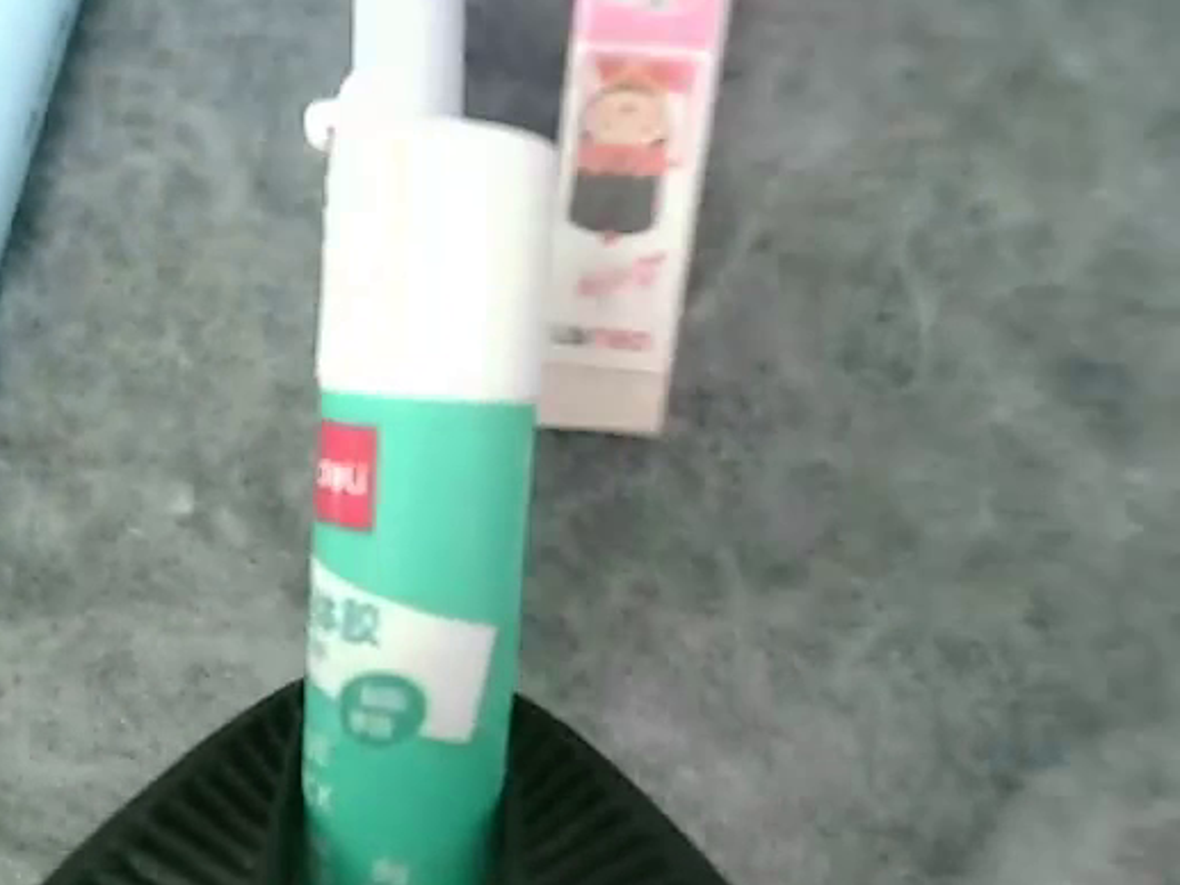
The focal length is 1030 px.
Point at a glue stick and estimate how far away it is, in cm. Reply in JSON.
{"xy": [418, 521], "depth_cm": 9.8}
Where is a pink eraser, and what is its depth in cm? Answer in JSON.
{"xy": [626, 208], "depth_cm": 11.8}
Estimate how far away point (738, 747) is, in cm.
14.5
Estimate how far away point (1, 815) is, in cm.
15.4
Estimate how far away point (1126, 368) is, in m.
0.13
